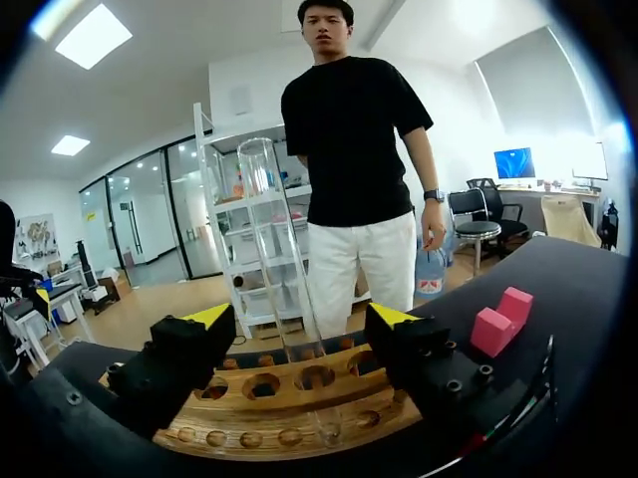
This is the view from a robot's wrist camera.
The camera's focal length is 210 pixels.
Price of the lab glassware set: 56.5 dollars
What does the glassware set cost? The glassware set costs 56.5 dollars.
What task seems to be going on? The gripper seems to be placing a clear tube into a wooden rack or taking it out.
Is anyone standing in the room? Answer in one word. Yes
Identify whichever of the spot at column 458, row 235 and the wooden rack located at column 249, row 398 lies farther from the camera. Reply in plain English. Looks like the spot at column 458, row 235.
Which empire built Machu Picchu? The Inca Empire
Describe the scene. A black gripper with yellow patches is over a wooden rack with round holes, where a tall clear tube stands at an angle. Two pink blocks sit on the dark table to the right. Behind it, a person in a black T-shirt and white trousers stands in a bright office with white shelves, chairs and monitors.
